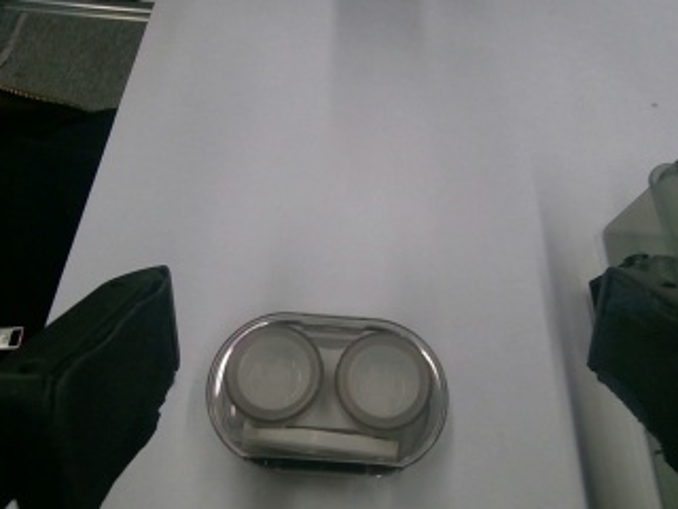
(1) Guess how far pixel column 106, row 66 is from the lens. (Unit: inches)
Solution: 41.6 inches.
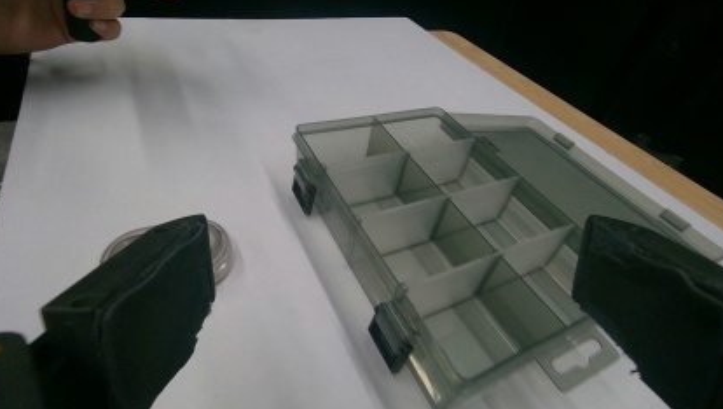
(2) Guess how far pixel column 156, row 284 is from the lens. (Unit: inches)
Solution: 2.6 inches.
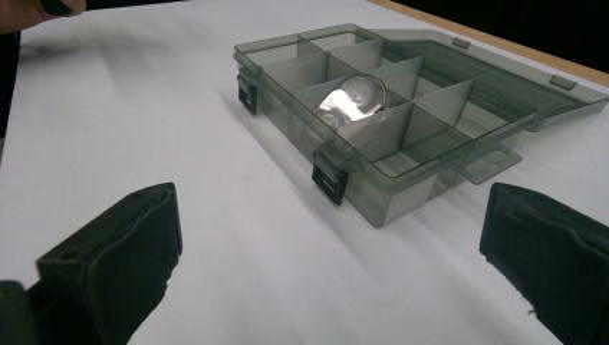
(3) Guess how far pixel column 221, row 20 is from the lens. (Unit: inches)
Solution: 17.8 inches.
